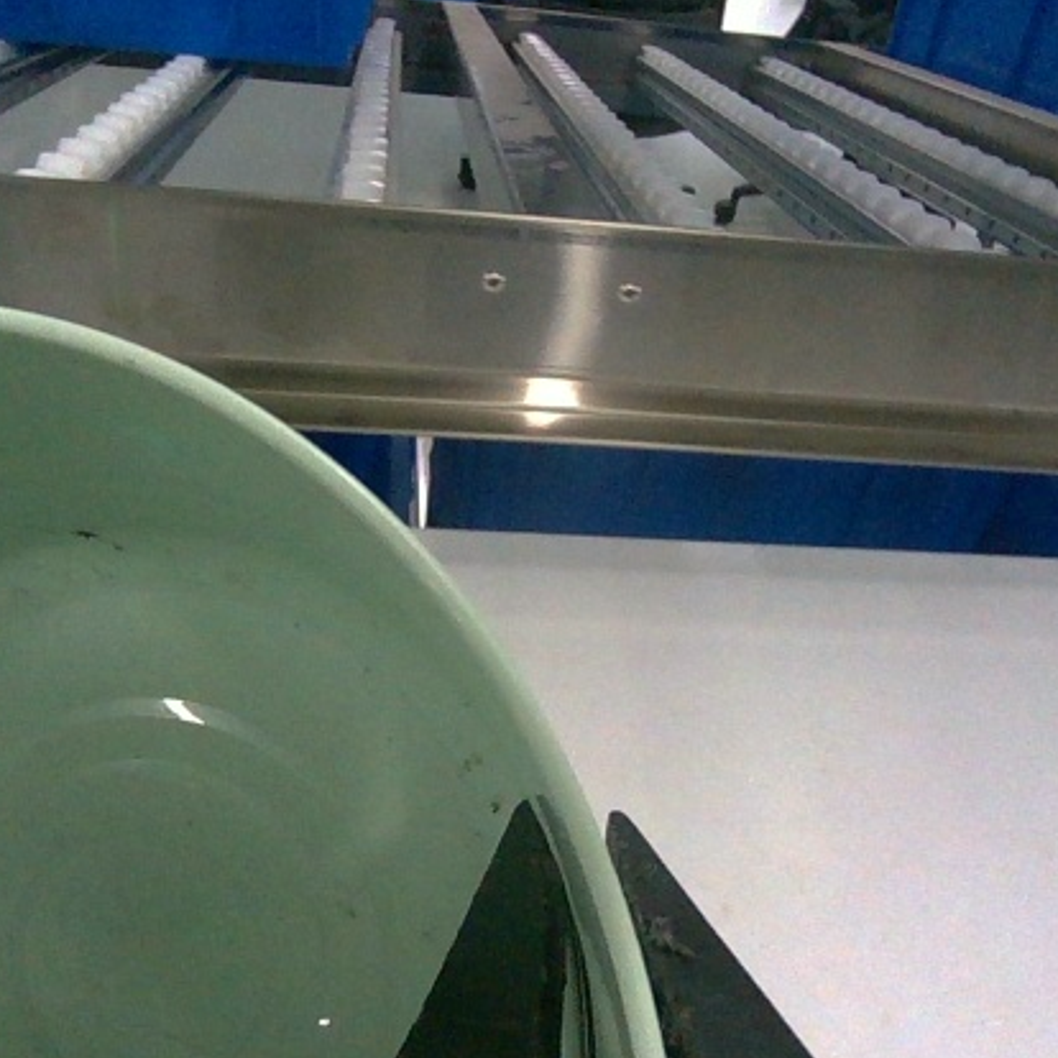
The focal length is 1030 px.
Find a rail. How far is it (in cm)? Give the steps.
Position in the image: (663, 336)
Endpoints: (448, 435), (465, 216)
Size in pixels = sqrt((465 - 448)**2 + (435 - 216)**2) = 220 px
Actual size ~ 9.8 cm
Distance = focal length * actual size / size in pixels = 1030 * 9.8 / 220 = 45.9 cm
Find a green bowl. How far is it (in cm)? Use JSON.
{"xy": [24, 821], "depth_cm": 11.6}
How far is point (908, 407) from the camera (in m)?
0.492
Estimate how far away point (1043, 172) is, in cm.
89.5
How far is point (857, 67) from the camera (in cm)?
122.4
